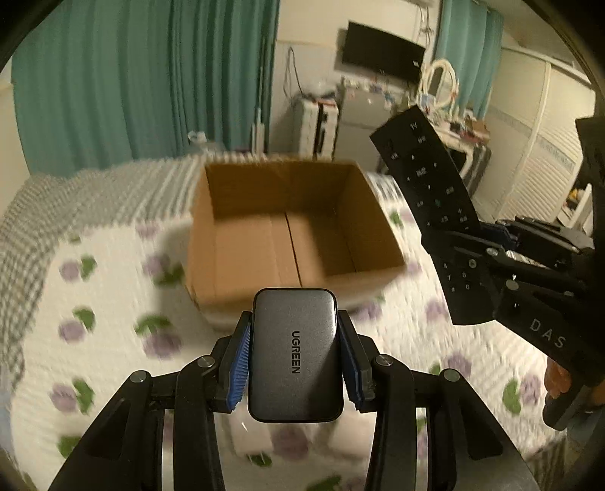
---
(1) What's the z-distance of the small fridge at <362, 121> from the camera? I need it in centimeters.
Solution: approx. 147.0 cm
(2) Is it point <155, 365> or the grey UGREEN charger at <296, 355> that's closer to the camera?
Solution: the grey UGREEN charger at <296, 355>
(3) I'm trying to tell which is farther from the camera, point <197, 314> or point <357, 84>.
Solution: point <357, 84>
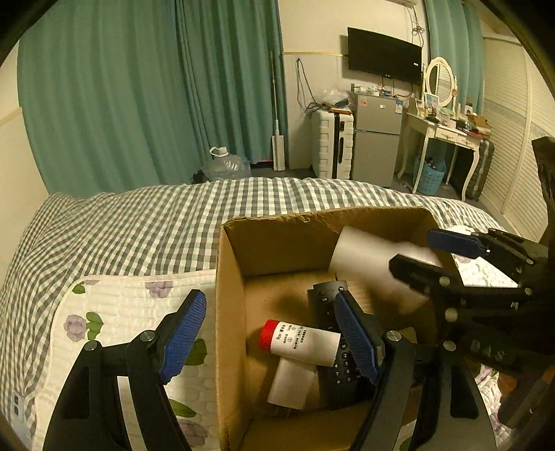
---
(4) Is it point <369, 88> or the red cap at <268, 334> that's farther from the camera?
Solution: point <369, 88>
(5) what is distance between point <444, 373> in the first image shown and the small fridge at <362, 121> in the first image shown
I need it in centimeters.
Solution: approx. 183.2 cm
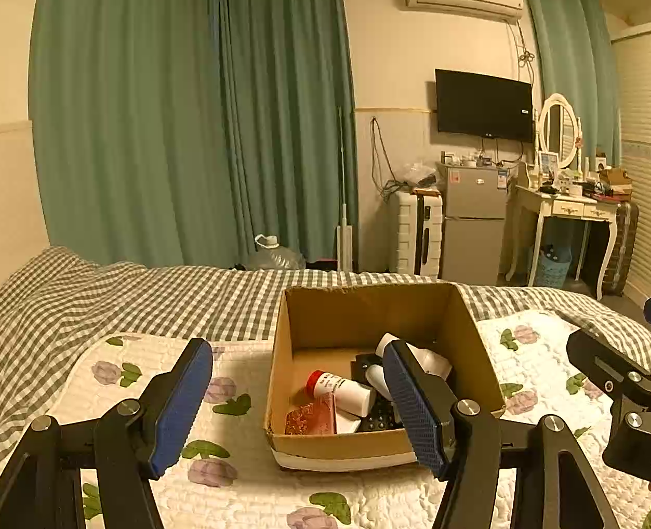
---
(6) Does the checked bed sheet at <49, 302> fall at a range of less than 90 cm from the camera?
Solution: yes
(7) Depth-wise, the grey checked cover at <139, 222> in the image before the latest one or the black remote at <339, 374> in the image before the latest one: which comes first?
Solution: the black remote
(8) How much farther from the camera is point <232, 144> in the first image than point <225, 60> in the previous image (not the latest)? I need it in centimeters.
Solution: 59.0 cm
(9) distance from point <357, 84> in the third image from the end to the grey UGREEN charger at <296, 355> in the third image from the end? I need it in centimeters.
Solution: approx. 193.0 cm
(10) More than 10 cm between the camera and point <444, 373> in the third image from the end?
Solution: no
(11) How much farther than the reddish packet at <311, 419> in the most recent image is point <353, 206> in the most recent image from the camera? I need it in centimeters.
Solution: approx. 191.8 cm
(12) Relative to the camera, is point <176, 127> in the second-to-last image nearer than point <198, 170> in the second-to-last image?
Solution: yes
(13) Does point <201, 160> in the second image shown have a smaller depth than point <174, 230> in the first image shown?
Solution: no
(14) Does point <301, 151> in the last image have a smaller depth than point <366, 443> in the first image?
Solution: no
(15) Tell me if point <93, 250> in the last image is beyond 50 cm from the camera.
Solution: yes
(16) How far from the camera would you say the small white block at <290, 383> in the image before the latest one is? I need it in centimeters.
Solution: approx. 17.1 cm
